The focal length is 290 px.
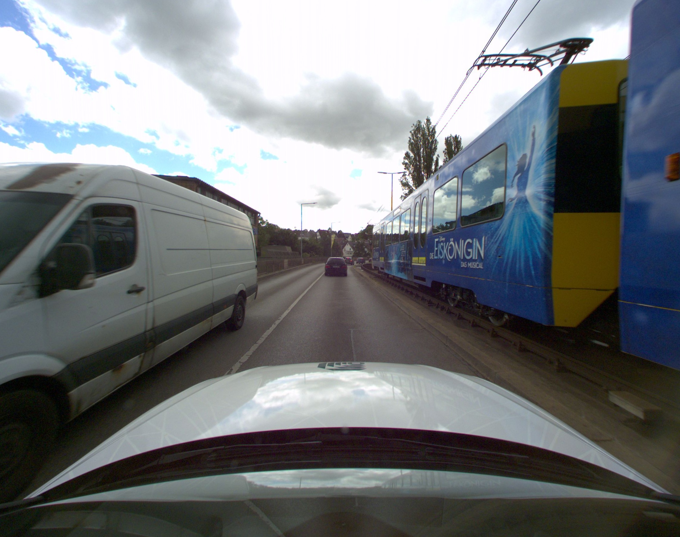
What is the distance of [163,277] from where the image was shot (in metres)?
3.37

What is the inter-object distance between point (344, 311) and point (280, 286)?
23.9ft

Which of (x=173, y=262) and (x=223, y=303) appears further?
(x=223, y=303)

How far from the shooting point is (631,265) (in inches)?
91.5

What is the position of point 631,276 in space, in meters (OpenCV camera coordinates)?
(2.34, 0.06, 2.33)

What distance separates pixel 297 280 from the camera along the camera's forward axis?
57.8ft

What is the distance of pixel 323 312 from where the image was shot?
7866 mm

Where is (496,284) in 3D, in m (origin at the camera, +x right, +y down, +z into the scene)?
(2.35, 0.23, 4.35)

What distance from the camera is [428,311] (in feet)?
23.1

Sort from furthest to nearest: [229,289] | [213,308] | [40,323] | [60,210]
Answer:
[229,289]
[213,308]
[60,210]
[40,323]

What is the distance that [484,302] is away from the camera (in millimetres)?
4703

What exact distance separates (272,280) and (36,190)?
565 inches

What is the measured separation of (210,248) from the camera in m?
4.72

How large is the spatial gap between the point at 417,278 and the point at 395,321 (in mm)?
3217

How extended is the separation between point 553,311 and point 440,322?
2357 millimetres

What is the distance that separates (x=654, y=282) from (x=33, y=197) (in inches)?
229

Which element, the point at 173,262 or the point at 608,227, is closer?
the point at 608,227

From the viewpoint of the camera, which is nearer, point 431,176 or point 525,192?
point 525,192

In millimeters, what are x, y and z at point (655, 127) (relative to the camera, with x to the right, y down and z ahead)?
(2375, -1053, 2130)

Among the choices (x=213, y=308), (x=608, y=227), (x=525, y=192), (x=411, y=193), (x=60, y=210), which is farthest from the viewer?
(x=411, y=193)

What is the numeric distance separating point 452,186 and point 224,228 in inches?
186

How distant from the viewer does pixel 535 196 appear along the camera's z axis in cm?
362

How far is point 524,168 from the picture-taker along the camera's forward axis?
145 inches
